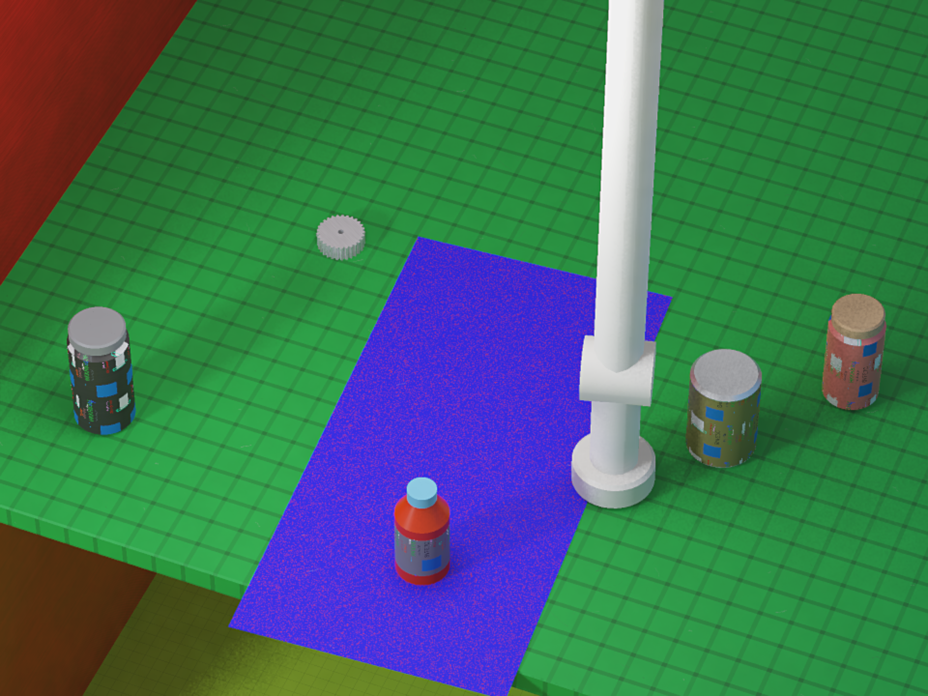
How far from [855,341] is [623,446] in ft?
0.895

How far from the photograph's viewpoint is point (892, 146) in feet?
14.314

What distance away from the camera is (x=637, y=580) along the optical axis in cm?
392.1

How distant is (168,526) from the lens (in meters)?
3.970

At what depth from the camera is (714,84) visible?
443.4 centimetres

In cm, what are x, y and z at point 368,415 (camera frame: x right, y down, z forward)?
(-10.1, 7.1, 407.6)

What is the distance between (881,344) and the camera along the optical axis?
4021mm

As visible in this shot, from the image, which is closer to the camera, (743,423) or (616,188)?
(616,188)

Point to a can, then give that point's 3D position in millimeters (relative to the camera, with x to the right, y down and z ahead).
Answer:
(723, 408), at (266, 62, 3955)

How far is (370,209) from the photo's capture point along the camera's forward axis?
14.080 ft

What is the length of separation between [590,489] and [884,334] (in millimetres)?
352

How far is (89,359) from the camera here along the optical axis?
13.025 feet

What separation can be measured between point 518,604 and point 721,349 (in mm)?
347

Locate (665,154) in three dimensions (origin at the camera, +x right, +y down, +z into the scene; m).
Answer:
(0.228, -0.219, 4.354)

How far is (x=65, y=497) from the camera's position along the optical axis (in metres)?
3.997

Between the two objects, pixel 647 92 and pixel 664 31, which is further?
pixel 664 31

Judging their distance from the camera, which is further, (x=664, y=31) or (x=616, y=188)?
(x=664, y=31)

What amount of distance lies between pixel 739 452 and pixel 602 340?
0.828 ft

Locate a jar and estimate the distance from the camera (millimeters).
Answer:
[101, 370], 3979 millimeters
